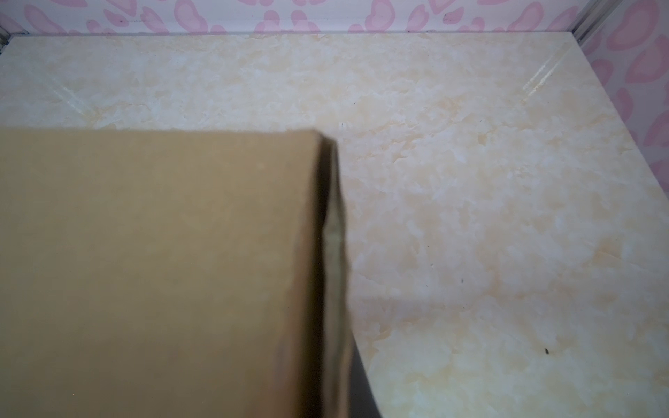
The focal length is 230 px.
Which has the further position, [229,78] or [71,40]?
[71,40]

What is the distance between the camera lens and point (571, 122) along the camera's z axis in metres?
0.385

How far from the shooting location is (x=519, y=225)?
12.60 inches

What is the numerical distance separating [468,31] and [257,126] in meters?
0.479

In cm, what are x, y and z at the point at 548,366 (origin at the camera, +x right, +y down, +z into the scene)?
(24.1, 16.4, 26.0)

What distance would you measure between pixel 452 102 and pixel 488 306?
0.305 metres

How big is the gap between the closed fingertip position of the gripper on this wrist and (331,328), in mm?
35

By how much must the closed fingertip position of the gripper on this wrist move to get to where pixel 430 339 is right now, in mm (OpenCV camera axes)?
(114, 89, 176)

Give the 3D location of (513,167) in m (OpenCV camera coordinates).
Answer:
(0.273, -0.061, 0.354)

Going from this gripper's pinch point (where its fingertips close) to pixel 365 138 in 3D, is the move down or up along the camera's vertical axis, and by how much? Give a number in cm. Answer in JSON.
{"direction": "up", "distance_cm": 15.7}

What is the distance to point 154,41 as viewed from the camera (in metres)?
0.456

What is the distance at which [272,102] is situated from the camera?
0.399 meters

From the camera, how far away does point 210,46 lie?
1.484ft

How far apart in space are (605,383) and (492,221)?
192mm

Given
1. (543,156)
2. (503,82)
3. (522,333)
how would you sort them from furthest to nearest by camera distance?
(503,82) → (543,156) → (522,333)

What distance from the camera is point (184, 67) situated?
1.411 feet

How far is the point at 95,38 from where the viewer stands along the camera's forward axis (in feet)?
1.508

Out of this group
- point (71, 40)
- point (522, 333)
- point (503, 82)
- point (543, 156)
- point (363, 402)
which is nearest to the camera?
point (363, 402)

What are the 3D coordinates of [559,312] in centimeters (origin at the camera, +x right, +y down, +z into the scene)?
(27.2, 11.6, 28.0)

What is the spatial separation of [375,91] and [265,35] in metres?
0.253

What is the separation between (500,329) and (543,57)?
476mm

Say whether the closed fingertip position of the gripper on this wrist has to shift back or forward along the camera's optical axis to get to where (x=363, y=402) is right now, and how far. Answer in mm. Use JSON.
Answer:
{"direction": "back", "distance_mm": 34}

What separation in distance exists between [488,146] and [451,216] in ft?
0.447

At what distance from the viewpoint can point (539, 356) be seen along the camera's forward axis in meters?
0.264

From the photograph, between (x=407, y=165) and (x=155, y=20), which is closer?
(x=407, y=165)

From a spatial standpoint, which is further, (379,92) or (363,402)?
(379,92)

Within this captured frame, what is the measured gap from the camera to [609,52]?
449 millimetres
